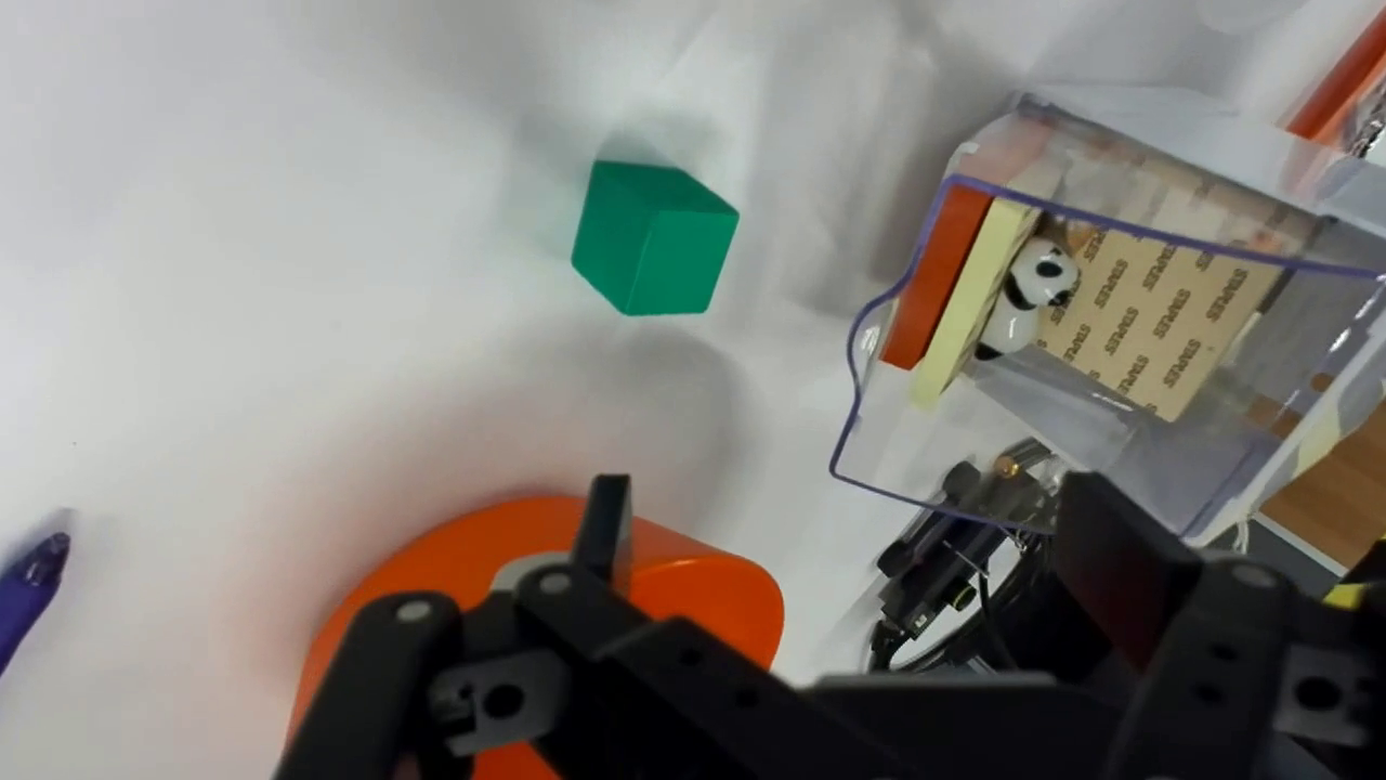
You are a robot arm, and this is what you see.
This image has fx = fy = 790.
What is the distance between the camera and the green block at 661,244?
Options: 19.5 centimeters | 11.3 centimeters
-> 19.5 centimeters
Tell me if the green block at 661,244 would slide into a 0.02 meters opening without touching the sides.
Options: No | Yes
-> No
